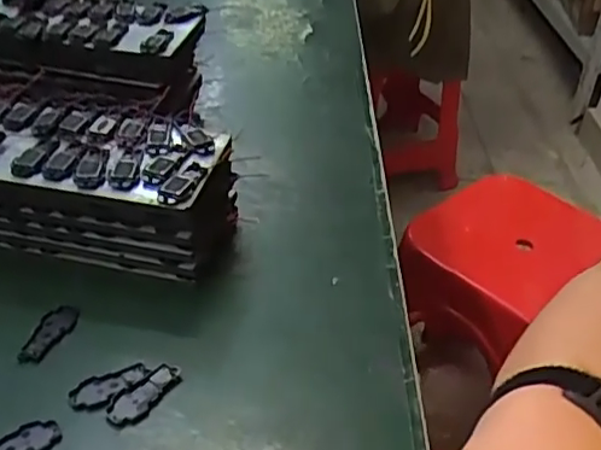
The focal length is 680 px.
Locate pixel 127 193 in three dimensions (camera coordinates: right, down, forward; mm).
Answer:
(-91, -16, 357)

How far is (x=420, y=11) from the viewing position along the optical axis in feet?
4.605

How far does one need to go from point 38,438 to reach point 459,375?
3.644ft

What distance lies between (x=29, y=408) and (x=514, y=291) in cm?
77.7

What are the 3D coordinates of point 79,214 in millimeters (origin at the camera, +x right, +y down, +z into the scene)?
(-121, -6, 370)

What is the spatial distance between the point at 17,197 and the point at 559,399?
289 mm

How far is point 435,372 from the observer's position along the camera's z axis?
1318mm

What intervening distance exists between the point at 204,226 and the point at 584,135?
1819 mm

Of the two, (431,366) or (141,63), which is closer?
(141,63)

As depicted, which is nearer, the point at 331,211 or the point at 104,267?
the point at 104,267

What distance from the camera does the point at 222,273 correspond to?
1.296 feet

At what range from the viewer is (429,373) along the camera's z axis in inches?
51.71

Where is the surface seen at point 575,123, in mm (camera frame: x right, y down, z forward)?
(827, -305, 2044)

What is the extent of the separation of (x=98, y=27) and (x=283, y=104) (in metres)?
0.183

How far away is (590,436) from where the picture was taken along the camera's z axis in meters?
0.248

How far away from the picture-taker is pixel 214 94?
584 mm

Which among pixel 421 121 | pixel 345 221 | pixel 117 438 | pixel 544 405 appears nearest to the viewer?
pixel 544 405

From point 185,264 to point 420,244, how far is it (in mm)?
591

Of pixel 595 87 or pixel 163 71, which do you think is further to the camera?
pixel 595 87

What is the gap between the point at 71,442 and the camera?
0.985 ft

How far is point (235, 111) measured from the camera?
23.40 inches

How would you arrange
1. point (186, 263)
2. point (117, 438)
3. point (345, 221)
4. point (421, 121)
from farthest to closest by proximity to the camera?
point (421, 121) > point (345, 221) > point (186, 263) > point (117, 438)

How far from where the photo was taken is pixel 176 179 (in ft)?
1.179
